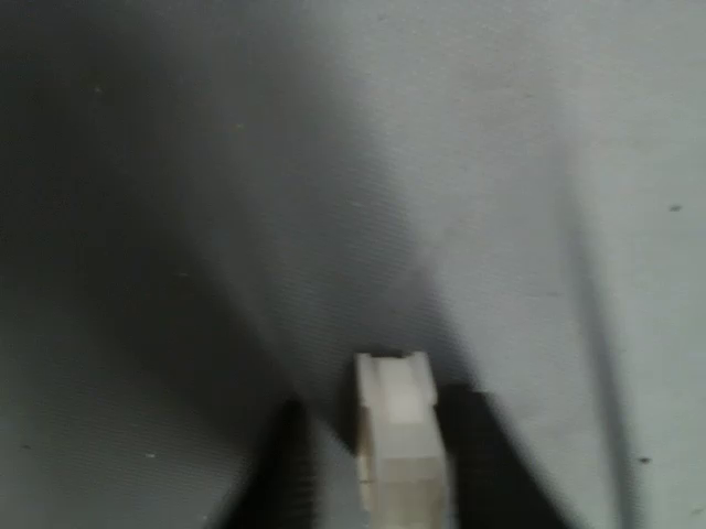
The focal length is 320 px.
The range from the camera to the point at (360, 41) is 9.6 cm.
